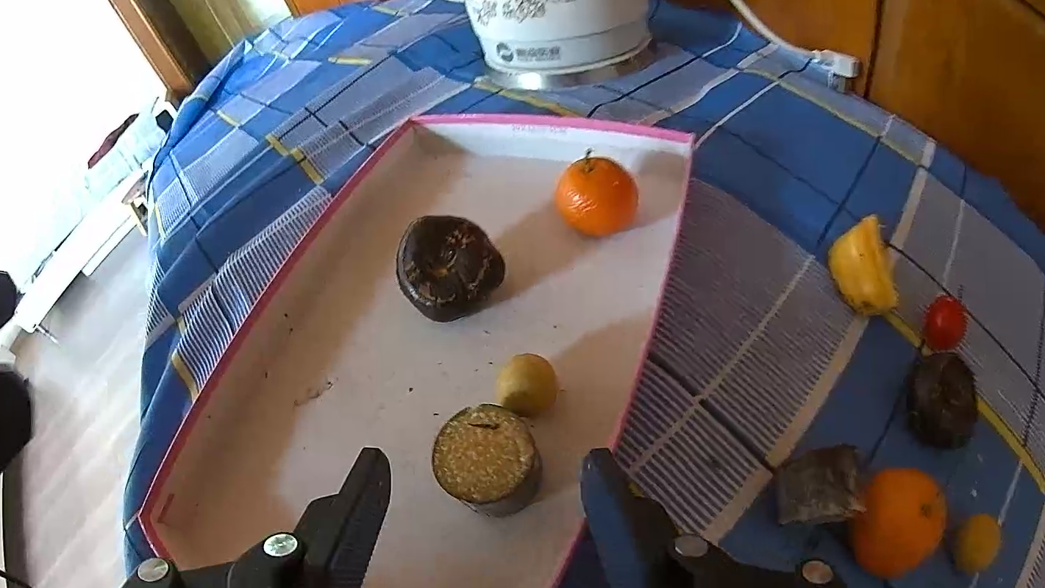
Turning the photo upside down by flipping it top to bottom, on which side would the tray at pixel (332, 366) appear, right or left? left
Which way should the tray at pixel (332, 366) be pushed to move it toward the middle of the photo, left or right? right
